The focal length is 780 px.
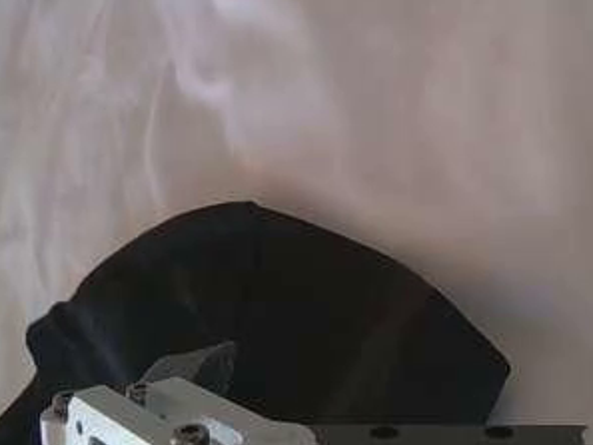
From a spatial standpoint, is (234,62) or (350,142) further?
(234,62)

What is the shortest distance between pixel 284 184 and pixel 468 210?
0.352 ft

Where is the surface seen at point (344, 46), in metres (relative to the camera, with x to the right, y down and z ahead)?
(0.022, -0.077, 0.340)

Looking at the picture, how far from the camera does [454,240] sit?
0.266m

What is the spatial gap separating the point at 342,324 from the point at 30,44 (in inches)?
20.45

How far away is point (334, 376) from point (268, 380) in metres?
0.029

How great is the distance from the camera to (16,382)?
49.2 cm

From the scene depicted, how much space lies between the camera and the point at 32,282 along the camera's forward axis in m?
0.522

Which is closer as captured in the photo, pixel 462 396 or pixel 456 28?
pixel 462 396

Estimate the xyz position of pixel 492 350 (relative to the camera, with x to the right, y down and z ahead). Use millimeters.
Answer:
(60, 39, 236)

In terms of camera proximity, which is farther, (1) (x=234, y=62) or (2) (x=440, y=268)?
(1) (x=234, y=62)

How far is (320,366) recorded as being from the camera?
27.5cm

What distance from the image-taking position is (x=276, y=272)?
0.322 metres

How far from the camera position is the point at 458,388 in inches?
9.48

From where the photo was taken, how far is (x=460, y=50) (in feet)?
0.940

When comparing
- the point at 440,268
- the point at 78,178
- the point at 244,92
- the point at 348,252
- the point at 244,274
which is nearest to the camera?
the point at 440,268

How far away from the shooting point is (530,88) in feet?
0.836

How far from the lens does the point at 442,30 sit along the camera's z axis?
29.7 cm

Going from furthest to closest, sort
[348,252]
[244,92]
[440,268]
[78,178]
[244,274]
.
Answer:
[78,178]
[244,92]
[244,274]
[348,252]
[440,268]

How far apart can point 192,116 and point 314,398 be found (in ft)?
0.671

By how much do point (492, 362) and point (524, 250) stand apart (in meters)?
0.036

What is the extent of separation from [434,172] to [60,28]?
456 millimetres

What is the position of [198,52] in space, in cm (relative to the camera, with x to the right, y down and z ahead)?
(-5.3, -9.4, 43.8)
